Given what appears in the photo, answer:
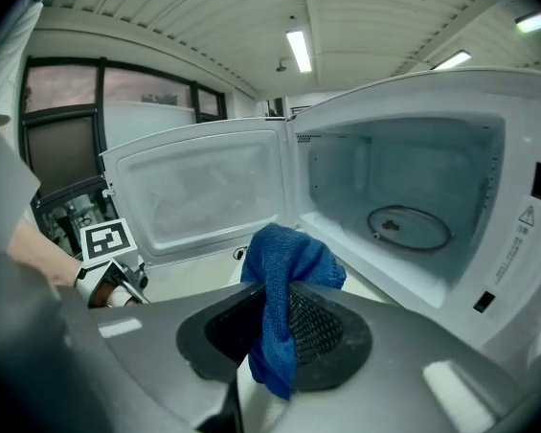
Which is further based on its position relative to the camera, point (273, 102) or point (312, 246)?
point (273, 102)

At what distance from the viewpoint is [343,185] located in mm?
360

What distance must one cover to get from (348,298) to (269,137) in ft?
0.859

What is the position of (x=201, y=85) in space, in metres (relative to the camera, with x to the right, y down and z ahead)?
(-1.375, -2.500, 2.044)

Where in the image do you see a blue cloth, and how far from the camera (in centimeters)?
(286, 266), 10.1 centimeters

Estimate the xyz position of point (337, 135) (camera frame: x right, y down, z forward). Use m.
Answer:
(0.151, -0.183, 0.279)

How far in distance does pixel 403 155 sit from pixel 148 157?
0.527 meters

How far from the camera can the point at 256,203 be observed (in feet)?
0.932

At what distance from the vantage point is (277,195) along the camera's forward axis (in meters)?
0.287

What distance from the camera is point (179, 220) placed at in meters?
0.246

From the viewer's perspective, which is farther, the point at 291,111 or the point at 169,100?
the point at 291,111

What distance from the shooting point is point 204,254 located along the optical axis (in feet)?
0.902

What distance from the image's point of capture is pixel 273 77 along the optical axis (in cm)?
246.3

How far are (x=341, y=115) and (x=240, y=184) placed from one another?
198 millimetres

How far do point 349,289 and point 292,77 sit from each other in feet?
13.173

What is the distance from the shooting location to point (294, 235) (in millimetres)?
110

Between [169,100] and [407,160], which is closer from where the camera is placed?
[407,160]

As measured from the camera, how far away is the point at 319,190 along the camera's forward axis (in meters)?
0.333
